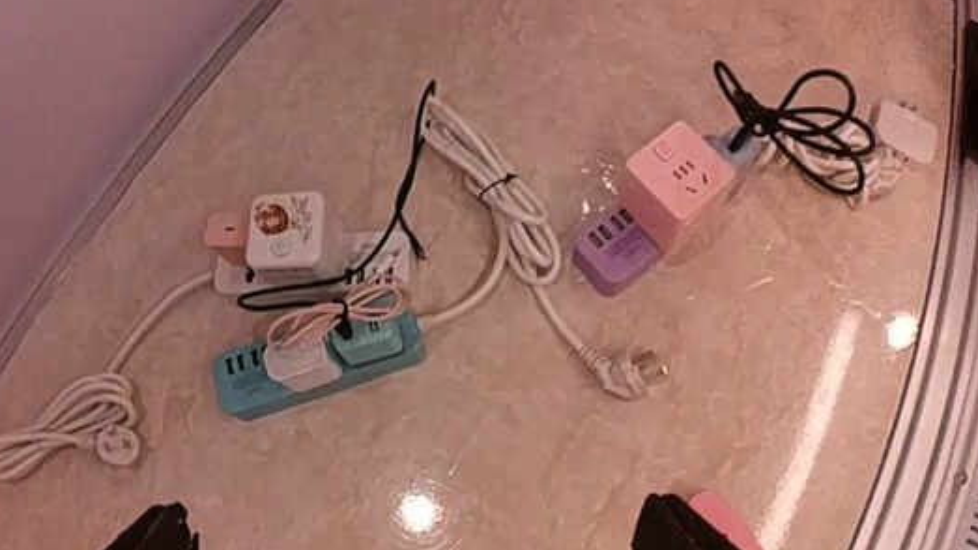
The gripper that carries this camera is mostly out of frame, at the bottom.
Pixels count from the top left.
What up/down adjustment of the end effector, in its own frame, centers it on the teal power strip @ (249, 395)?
241 millimetres down.
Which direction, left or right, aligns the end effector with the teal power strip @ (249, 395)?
Left.
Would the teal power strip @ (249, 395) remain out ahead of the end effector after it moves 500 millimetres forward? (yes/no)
No.
